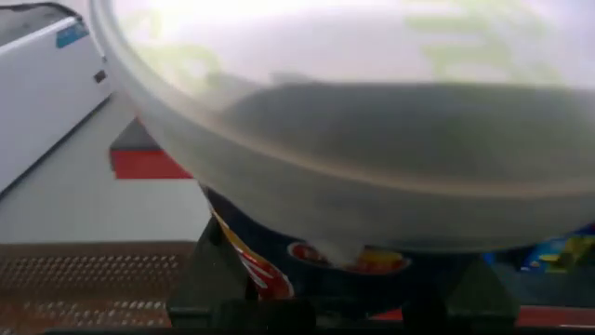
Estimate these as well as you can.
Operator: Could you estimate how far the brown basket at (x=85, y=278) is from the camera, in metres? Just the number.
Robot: 0.393
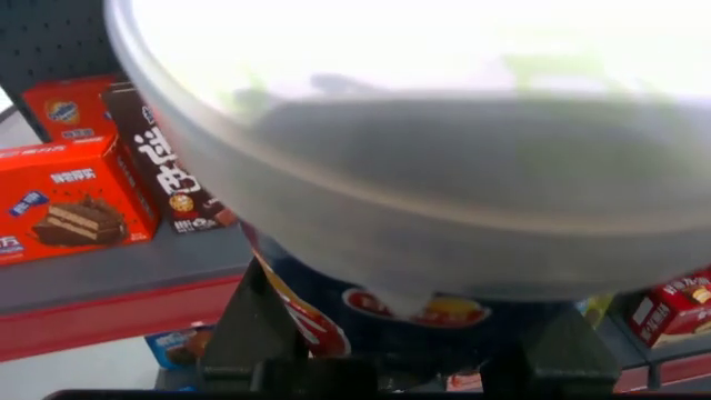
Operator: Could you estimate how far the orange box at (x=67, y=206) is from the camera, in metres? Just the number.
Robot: 0.321
